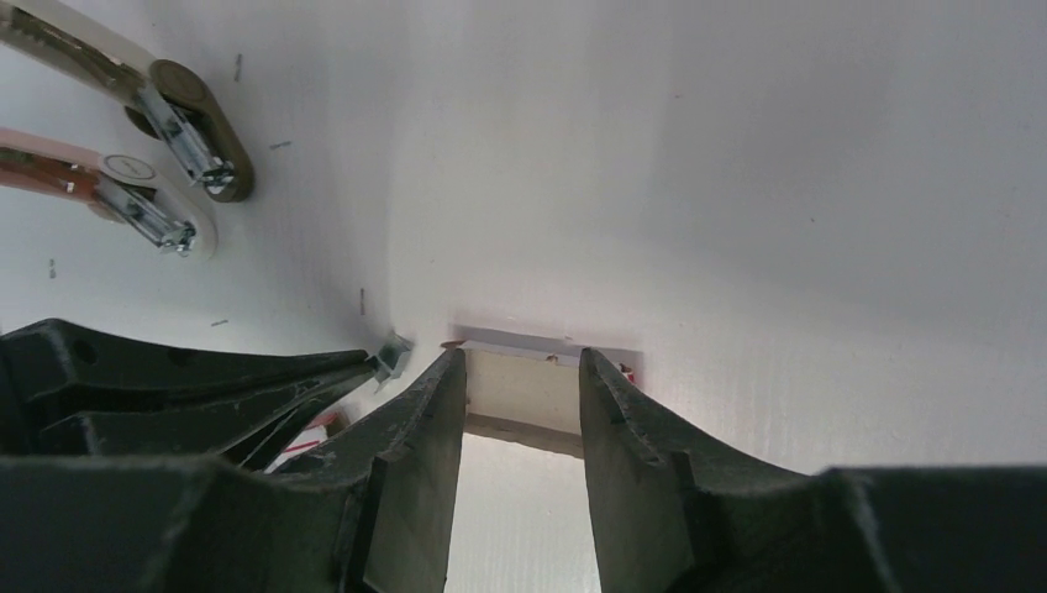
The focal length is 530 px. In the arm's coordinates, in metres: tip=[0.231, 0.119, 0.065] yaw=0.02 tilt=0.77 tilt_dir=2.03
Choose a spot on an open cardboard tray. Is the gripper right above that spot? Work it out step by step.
Open cardboard tray: pixel (533, 386)
Spot straight below the gripper: (581, 312)
Gap right in the picture ≈ -0.019 m
Gap up in the picture ≈ -0.033 m
Picture right, in the arm's axes = (cos(yaw), sin(yaw)) = (cos(0.02), sin(0.02)) = (1.000, 0.020)
Picture up, in the arm's axes = (-sin(yaw), cos(yaw)) = (-0.020, 1.000)
Move = gap right × picture right + gap up × picture up = -0.019 × (1.000, 0.020) + (-0.033) × (-0.020, 1.000) = (-0.018, -0.033) m
New position = tip + move = (0.231, 0.119) + (-0.018, -0.033) = (0.213, 0.086) m
Length of the move = √((-0.018)² + (-0.033)²) = 0.038 m
Lined up (within 0.02 m)? 0.038 ≥ 0.02, so no
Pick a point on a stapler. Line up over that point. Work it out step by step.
Stapler: pixel (148, 161)
Spot straight below the gripper: (581, 312)
Gap right in the picture ≈ -0.235 m
Gap up in the picture ≈ 0.060 m
Picture right, in the arm's axes = (cos(yaw), sin(yaw)) = (cos(0.02), sin(0.02)) = (1.000, 0.020)
Picture up, in the arm's axes = (-sin(yaw), cos(yaw)) = (-0.020, 1.000)
Move = gap right × picture right + gap up × picture up = -0.235 × (1.000, 0.020) + 0.060 × (-0.020, 1.000) = (-0.236, 0.055) m
New position = tip + move = (0.231, 0.119) + (-0.236, 0.055) = (-0.005, 0.174) m
Length of the move = √((-0.236)² + 0.055²) = 0.242 m
Lined up to begin with (within 0.02 m)? 0.242 ≥ 0.02, so no
